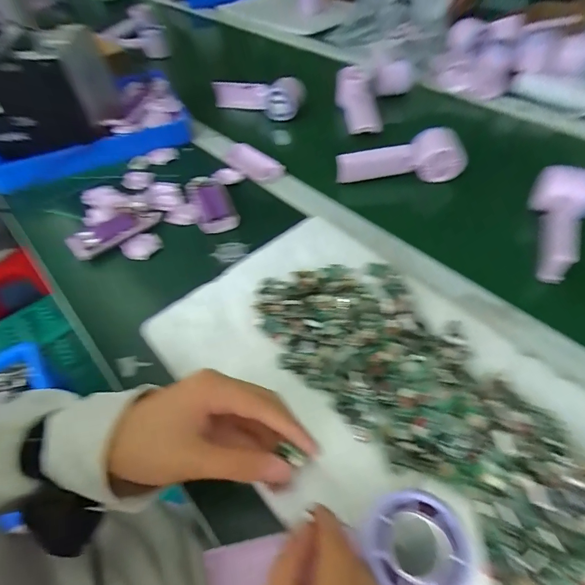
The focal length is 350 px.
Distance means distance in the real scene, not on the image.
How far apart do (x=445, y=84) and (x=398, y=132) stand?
11.3 cm

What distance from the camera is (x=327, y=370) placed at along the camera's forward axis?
30.1cm

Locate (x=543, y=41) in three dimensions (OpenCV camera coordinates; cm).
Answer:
(43.6, -43.7, 61.7)

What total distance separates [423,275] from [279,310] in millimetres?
168

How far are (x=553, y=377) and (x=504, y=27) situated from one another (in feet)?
2.33

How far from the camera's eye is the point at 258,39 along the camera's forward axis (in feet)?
3.43

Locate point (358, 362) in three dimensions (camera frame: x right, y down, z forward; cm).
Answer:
(5.4, 5.8, 29.3)

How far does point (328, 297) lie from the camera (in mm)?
334

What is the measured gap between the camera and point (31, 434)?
26.1cm

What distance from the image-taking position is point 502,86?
653 millimetres

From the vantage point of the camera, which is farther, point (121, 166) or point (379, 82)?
point (379, 82)

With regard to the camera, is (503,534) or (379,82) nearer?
(503,534)

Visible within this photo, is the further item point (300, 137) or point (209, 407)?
point (300, 137)

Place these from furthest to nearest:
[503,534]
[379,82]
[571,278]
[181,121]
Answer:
[379,82], [181,121], [571,278], [503,534]

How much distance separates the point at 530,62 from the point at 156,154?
657mm

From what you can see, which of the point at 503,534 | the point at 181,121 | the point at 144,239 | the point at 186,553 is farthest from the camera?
the point at 181,121

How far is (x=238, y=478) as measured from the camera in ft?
0.75

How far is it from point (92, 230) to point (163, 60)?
23.22 inches

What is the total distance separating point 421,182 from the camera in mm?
504

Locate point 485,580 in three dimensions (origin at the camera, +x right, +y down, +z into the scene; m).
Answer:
(0.122, 0.182, 0.224)

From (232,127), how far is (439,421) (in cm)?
70.4

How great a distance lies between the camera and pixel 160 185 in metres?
0.51

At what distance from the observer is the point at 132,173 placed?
53.3 centimetres
